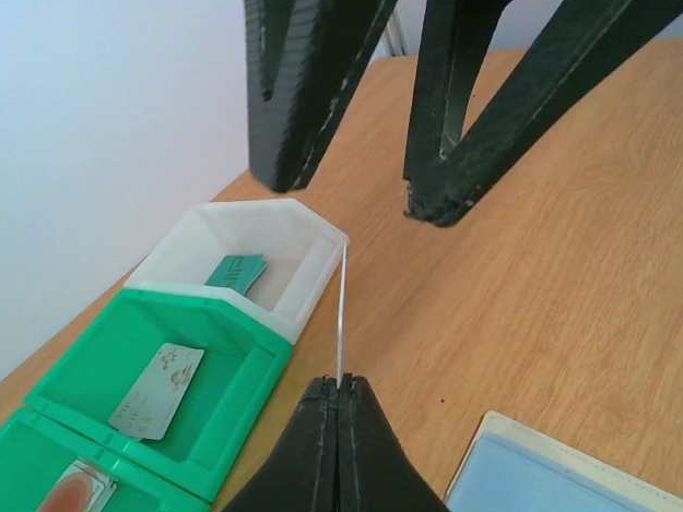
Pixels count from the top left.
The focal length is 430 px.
more remote of point (114, 143) and point (251, 227):
point (114, 143)
point (329, 442) camera range (inches):
2.7
less depth (point (154, 218) vs point (200, 405)):
point (200, 405)
